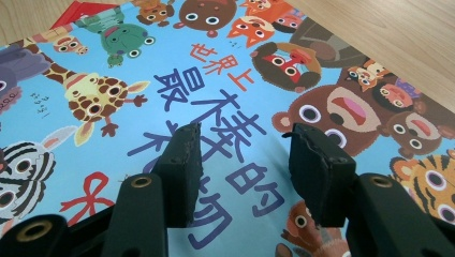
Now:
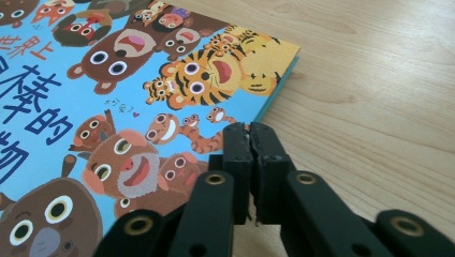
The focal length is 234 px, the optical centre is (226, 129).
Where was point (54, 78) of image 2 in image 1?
[257, 121]
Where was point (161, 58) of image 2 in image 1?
[390, 147]
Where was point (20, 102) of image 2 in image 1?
[219, 138]
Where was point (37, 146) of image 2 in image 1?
[241, 211]
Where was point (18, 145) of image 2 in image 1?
[219, 200]
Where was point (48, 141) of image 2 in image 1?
[255, 211]
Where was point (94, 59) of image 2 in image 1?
[304, 114]
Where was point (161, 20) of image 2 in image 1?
[383, 91]
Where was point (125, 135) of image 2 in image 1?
hidden
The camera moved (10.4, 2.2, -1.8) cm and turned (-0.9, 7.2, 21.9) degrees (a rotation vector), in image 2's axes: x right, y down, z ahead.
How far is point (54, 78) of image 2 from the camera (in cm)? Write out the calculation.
In image 1: (257, 121)
Lens distortion: small
With the camera's turn undone = (257, 121) rotated by (0.9, -7.2, -21.9) degrees = (222, 112)
Parallax in x = 222 − 54 = 168 px
Pixels from centre = 222 − 226 = -4 px
Depth = (focal length × move right − pixels from centre × move ahead) ÷ parallax = (234 × 10.4 − (-4) × (-1.8)) ÷ 168 = (2433.6 − 7.2) ÷ 168 = 2426.4 ÷ 168 = 14.4 cm
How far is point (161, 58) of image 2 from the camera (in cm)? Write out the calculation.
In image 1: (390, 147)
Lens distortion: small
With the camera's turn undone = (390, 147) rotated by (0.9, -7.2, -21.9) degrees = (345, 90)
Parallax in x = 345 − 161 = 184 px
Pixels from centre = 345 − 226 = 119 px
Depth = (focal length × move right − pixels from centre × move ahead) ÷ parallax = (234 × 10.4 − 119 × (-1.8)) ÷ 184 = (2433.6 − (-214.2)) ÷ 184 = 2647.8 ÷ 184 = 14.4 cm
